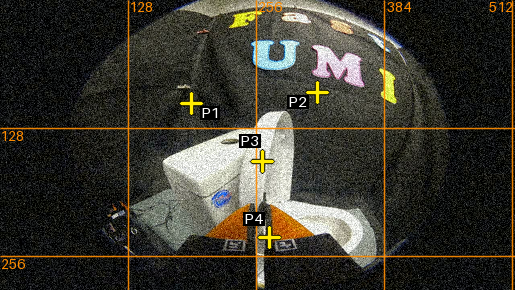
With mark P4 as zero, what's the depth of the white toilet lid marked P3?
2.4 inches

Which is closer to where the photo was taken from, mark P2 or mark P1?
mark P2

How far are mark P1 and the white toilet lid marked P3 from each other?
38.5 inches

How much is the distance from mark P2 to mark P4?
30.4 inches

